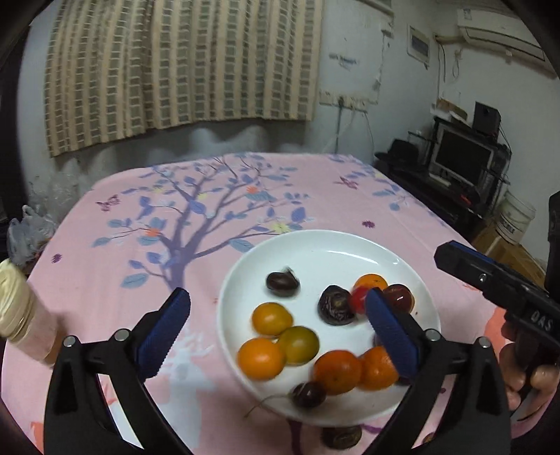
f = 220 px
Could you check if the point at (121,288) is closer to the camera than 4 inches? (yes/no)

No

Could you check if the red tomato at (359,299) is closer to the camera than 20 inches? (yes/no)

Yes

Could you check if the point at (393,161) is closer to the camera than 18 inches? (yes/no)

No

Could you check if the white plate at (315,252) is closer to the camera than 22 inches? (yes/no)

Yes

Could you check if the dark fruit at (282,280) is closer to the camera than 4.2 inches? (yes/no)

No

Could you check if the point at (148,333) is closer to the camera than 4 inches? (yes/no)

Yes

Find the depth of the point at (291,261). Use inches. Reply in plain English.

Estimated at 11.3 inches.

